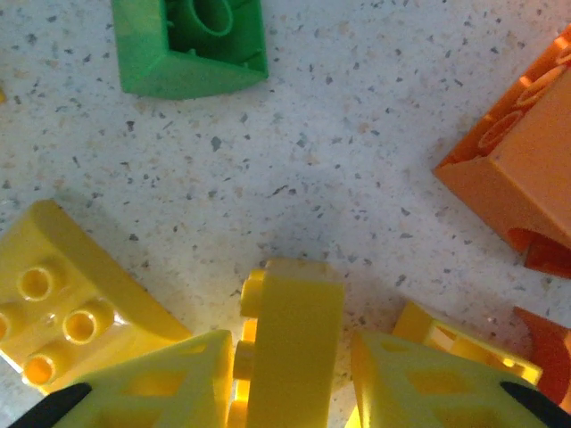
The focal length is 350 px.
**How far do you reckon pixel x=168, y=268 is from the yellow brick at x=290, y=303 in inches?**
2.1 inches

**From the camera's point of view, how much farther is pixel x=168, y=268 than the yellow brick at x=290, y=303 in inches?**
1.5 inches

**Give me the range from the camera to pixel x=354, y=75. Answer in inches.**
4.3 inches

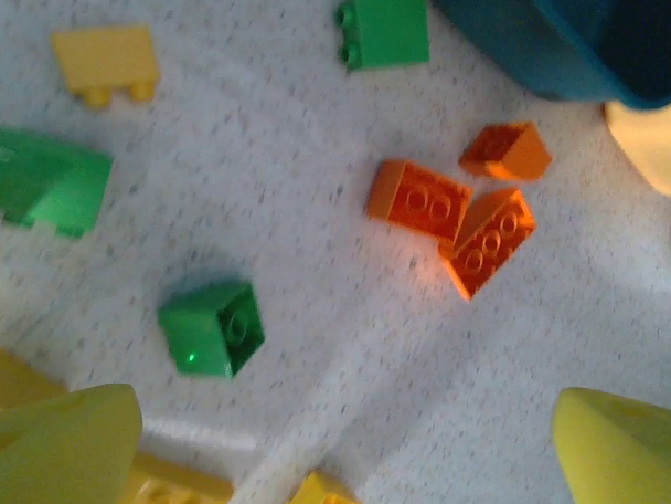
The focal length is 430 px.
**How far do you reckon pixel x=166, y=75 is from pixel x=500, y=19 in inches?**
5.9 inches

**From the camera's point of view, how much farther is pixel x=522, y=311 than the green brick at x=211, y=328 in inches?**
5.1 inches

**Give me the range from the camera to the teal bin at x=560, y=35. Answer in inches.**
7.0 inches

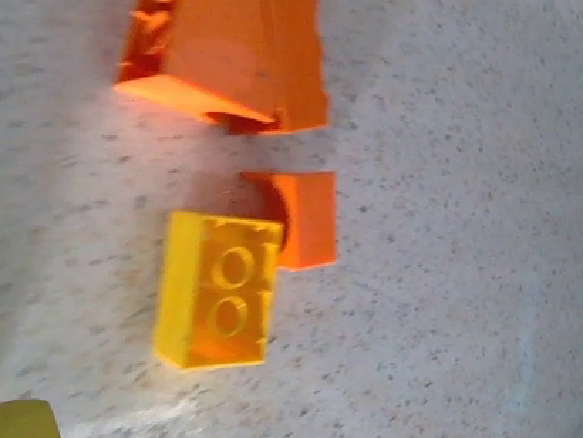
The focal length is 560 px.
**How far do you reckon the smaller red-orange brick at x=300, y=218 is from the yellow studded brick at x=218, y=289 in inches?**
1.4 inches

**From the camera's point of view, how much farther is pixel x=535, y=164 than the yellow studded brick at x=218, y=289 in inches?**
6.7 inches

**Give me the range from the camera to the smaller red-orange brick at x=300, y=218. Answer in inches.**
7.1 inches

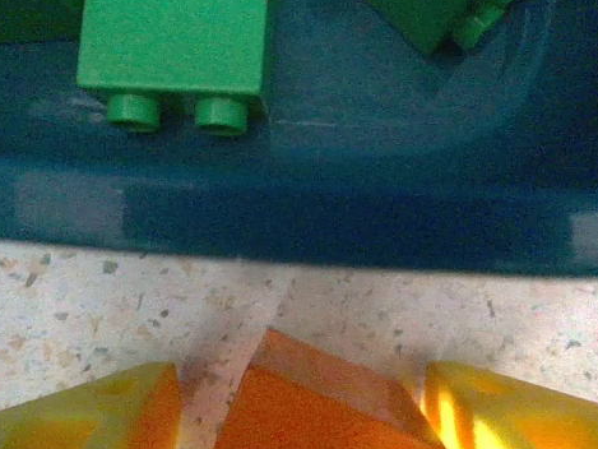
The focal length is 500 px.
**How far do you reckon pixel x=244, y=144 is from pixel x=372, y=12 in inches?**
1.5 inches

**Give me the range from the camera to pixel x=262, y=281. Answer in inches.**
3.9 inches

